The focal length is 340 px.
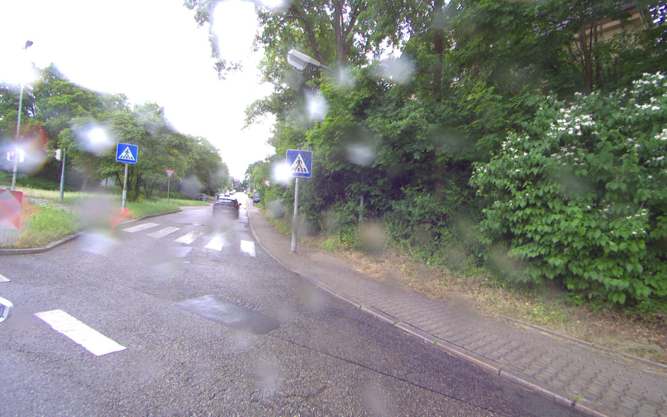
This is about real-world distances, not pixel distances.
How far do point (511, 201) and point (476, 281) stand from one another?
186 centimetres

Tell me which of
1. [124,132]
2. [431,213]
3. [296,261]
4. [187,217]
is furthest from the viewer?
[187,217]

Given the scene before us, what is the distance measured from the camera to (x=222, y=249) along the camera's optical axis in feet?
34.2

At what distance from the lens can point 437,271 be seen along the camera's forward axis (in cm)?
812

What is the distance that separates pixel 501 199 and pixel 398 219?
3.57m

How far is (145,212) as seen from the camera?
676 inches

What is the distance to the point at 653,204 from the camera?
191 inches

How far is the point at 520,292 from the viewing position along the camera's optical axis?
21.7 feet

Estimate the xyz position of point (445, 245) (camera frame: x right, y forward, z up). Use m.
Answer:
(2.67, 8.24, -0.63)

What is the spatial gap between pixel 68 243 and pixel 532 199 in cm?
1010

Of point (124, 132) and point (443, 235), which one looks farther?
point (124, 132)

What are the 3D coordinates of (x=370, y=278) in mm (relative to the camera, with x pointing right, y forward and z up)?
(828, 8021, -1363)

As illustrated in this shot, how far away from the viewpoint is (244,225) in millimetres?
20558

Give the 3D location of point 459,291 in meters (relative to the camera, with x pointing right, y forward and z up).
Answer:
(2.50, 6.89, -1.43)

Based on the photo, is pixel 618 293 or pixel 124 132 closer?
pixel 618 293

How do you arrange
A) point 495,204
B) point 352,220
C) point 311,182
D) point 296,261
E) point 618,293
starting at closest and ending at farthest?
1. point 618,293
2. point 495,204
3. point 296,261
4. point 352,220
5. point 311,182

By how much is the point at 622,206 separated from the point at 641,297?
4.22ft

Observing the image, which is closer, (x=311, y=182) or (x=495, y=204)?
(x=495, y=204)

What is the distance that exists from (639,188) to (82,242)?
443 inches

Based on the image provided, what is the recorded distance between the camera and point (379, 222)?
36.0ft

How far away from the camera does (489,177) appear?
6370 millimetres

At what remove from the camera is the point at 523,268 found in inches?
256

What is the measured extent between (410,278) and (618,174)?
4.14 meters
